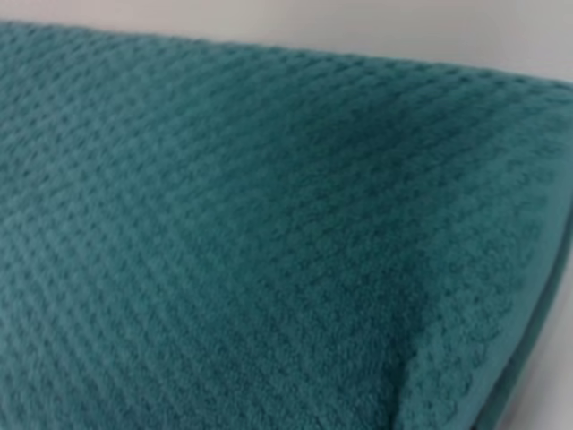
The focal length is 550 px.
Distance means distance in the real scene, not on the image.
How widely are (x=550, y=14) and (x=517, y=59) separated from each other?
0.81 inches

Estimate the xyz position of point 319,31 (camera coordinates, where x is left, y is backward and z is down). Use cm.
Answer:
(-1.8, -20.6, -6.6)

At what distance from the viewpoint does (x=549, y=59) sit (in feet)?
0.656

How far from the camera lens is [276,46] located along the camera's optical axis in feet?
0.680

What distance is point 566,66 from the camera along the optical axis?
7.86 inches

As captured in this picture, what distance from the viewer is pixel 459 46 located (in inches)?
7.95

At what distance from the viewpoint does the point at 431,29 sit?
203mm

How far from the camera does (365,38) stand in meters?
0.204

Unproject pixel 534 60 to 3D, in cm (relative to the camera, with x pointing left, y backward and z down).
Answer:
(-9.4, -20.0, -5.4)

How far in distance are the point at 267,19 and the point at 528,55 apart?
95mm

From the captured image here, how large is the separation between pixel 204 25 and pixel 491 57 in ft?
0.346

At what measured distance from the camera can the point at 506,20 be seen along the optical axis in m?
0.202

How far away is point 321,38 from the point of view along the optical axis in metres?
0.206

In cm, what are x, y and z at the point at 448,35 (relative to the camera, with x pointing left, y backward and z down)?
(-6.4, -20.2, -6.3)

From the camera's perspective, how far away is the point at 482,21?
0.202 metres
